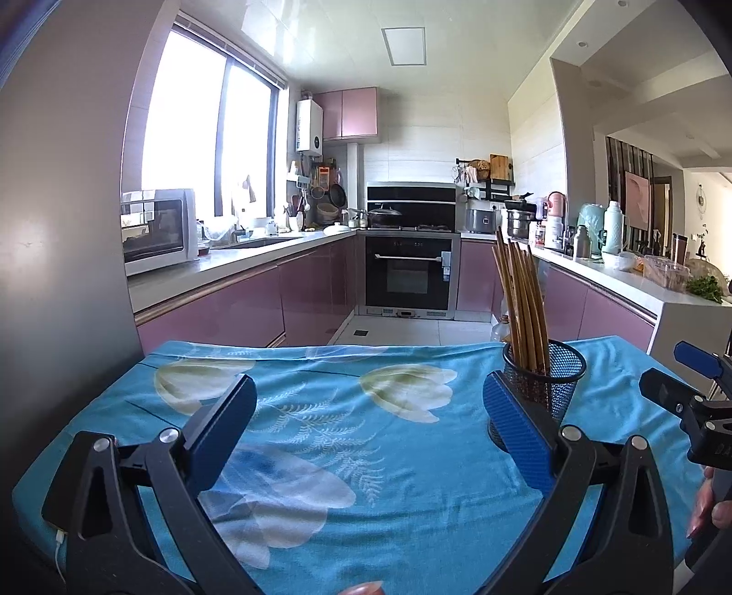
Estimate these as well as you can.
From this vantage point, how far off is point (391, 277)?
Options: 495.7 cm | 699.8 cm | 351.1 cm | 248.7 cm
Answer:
248.7 cm
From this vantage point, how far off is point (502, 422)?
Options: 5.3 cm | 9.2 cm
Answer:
9.2 cm
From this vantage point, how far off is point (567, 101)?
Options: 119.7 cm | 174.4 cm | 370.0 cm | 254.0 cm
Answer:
119.7 cm
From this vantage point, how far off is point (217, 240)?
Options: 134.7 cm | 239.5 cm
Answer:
134.7 cm
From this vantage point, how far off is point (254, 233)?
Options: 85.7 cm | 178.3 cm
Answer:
178.3 cm
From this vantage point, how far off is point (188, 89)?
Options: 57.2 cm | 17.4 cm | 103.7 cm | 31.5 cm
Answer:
103.7 cm
